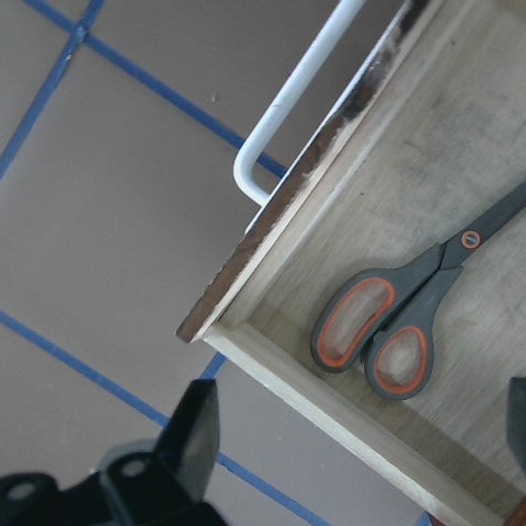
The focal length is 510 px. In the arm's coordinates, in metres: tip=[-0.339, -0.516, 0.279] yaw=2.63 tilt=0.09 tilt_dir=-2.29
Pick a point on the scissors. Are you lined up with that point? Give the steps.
Scissors: pixel (377, 318)
Going straight down, the gripper lands at: (346, 296)
Offset right in the picture ≈ 0.019 m
Offset up in the picture ≈ -0.013 m
Picture right, in the arm's axes = (cos(yaw), sin(yaw)) = (cos(2.63), sin(2.63)) = (-0.872, 0.490)
Picture up, in the arm's axes = (-sin(yaw), cos(yaw)) = (-0.490, -0.872)
Move = offset right × picture right + offset up × picture up = 0.019 × (-0.872, 0.490) + (-0.013) × (-0.490, -0.872) = (-0.010, 0.021) m
Goal = tip + move = (-0.339, -0.516) + (-0.010, 0.021) = (-0.349, -0.495) m
Distance to move = √((-0.010)² + 0.021²) = 0.023 m
Lined up (within 0.02 m)? 0.023 ≥ 0.02, so no
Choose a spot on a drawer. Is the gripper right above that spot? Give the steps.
Drawer: pixel (479, 90)
Going straight down, the gripper lands at: (346, 296)
Offset right in the picture ≈ 0.080 m
Offset up in the picture ≈ 0.123 m
Picture right, in the arm's axes = (cos(yaw), sin(yaw)) = (cos(2.63), sin(2.63)) = (-0.872, 0.490)
Picture up, in the arm's axes = (-sin(yaw), cos(yaw)) = (-0.490, -0.872)
Move = offset right × picture right + offset up × picture up = 0.080 × (-0.872, 0.490) + 0.123 × (-0.490, -0.872) = (-0.130, -0.068) m
Goal = tip + move = (-0.339, -0.516) + (-0.130, -0.068) = (-0.469, -0.584) m
Distance to move = √((-0.130)² + (-0.068)²) = 0.147 m
Lined up (within 0.02 m)? 0.147 ≥ 0.02, so no
